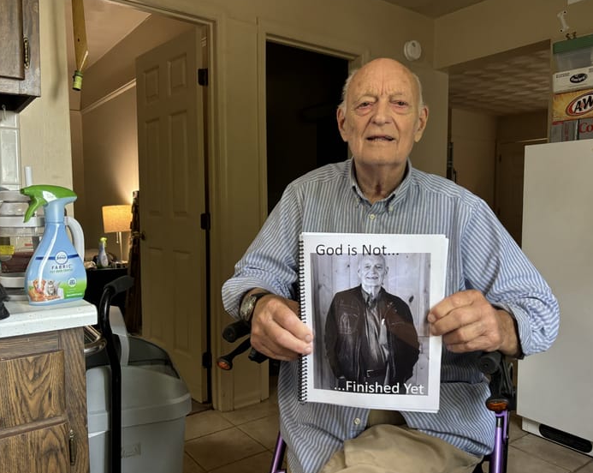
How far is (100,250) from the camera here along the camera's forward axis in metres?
4.20

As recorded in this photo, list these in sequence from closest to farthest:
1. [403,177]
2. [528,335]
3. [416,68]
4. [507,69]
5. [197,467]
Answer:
1. [528,335]
2. [403,177]
3. [197,467]
4. [416,68]
5. [507,69]

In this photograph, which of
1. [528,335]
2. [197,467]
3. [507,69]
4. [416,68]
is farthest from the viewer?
[507,69]

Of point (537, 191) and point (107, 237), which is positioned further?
point (107, 237)

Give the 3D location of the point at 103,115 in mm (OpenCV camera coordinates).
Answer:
(-2183, -1366, 5444)

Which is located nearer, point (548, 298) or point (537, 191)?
point (548, 298)

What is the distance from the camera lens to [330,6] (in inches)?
114

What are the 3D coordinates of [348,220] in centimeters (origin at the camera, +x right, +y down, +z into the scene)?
(12, -4, 112)

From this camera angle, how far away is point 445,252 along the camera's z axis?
811mm

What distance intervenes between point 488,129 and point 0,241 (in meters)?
7.26

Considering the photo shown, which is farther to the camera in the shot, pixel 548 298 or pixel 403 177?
pixel 403 177

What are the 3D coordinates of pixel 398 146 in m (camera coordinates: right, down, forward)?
(0.23, -0.20, 1.07)

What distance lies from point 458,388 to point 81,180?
20.5 feet

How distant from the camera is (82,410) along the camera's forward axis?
44.3 inches

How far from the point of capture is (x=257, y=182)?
2659mm

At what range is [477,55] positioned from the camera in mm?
3173

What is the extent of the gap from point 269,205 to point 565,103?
7.67 ft

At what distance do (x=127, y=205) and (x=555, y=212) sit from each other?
3779mm

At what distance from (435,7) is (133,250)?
295 centimetres

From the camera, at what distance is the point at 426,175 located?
3.72ft

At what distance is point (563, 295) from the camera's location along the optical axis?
2.12 m

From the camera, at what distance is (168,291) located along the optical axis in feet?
9.59

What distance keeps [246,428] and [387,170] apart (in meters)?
1.79
